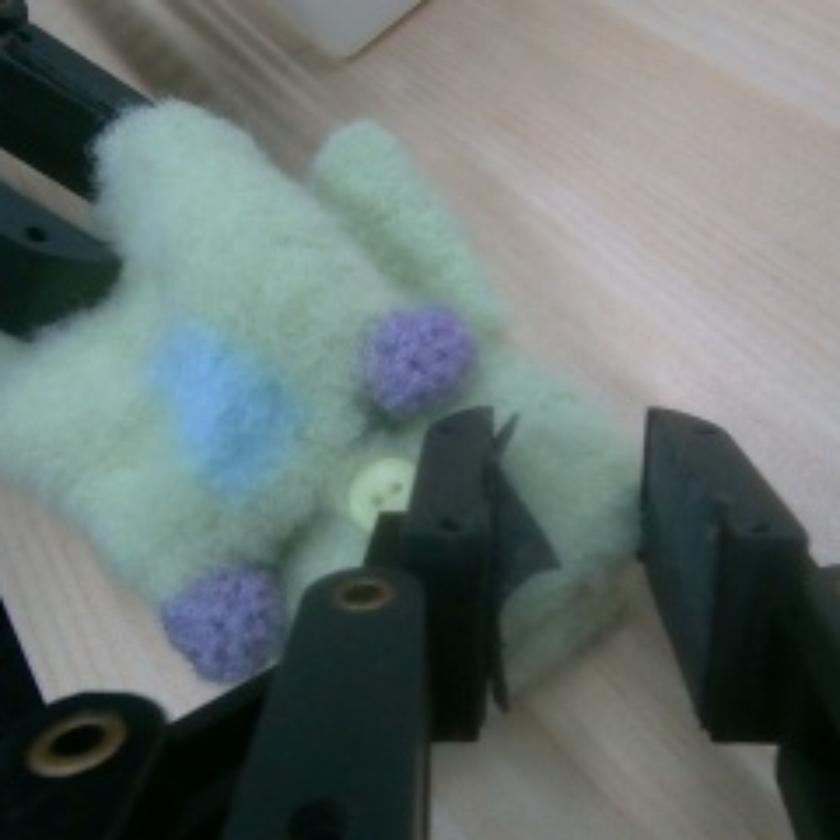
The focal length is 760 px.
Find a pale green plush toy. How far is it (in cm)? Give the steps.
Location: (208, 414)
Endpoints: (142, 590), (474, 258)
Apparent span = sqrt((474 - 142)^2 + (590 - 258)^2) = 470 px
Physical span: about 6.3 cm
Distance from the camera = focal length * physical span / apparent span = 760 * 6.3 / 470 = 10.2 cm
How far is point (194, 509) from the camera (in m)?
0.095
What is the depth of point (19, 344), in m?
0.130
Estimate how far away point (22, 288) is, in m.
0.107
